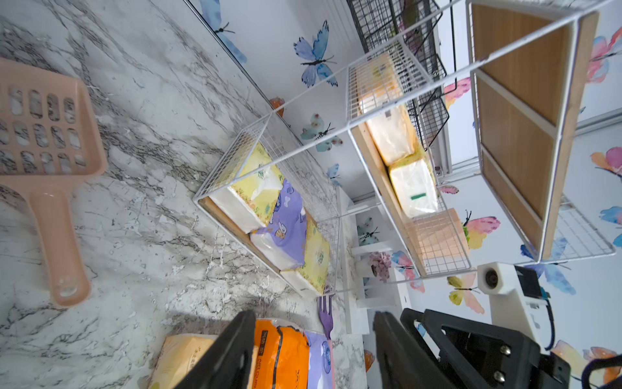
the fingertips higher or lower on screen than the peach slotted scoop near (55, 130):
lower
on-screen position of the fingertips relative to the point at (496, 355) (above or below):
above
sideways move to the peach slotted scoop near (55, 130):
left: 23.8 cm
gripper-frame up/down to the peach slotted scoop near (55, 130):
up: 5.0 cm
